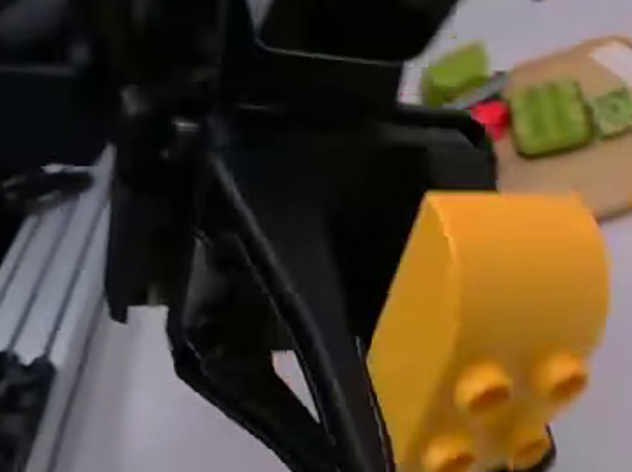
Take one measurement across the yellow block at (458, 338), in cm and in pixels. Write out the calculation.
True size ≈ 3.8 cm
Edge pixels: (374, 338), (599, 338)
Size in the image = 599 - 374 = 225 px
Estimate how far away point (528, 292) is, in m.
0.105
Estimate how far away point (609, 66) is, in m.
0.651
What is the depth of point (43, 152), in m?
0.229
